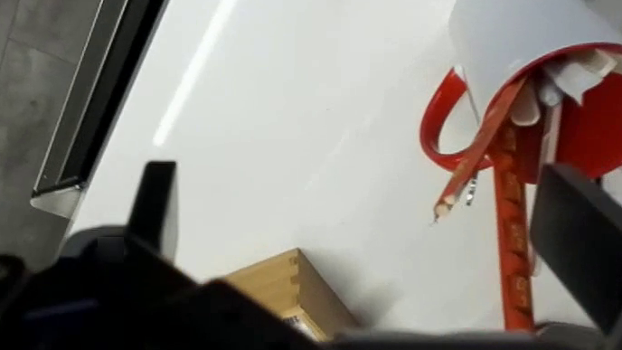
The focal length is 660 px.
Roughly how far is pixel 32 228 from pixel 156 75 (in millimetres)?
1594

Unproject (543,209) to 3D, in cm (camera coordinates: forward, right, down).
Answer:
(16.5, 5.4, 0.8)

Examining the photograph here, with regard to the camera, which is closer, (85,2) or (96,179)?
(96,179)

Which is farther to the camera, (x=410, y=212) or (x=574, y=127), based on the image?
(x=410, y=212)

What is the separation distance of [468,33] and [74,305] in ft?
1.106

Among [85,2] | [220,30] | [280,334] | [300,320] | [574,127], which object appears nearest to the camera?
[280,334]

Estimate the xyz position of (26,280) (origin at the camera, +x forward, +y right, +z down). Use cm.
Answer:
(10.5, -4.6, 1.7)

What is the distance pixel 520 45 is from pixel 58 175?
1.351 ft

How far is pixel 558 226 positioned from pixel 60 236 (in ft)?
6.292

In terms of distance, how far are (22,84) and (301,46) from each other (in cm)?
128.2

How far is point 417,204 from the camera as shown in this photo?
547mm

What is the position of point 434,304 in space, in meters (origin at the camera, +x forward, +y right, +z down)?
(0.630, 0.109, 0.116)

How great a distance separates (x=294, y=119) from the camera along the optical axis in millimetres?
486

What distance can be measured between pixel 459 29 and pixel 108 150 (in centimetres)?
27.0

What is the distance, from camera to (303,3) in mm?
424

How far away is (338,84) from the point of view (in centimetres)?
46.7

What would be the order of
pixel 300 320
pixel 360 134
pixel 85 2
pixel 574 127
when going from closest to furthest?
pixel 574 127, pixel 360 134, pixel 300 320, pixel 85 2

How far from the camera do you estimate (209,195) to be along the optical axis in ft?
1.753

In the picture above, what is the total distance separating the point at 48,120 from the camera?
1.603m

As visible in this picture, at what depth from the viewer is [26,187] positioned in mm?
1756

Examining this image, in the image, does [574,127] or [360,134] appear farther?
[360,134]

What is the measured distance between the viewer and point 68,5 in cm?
138.4

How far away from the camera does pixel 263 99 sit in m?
0.473
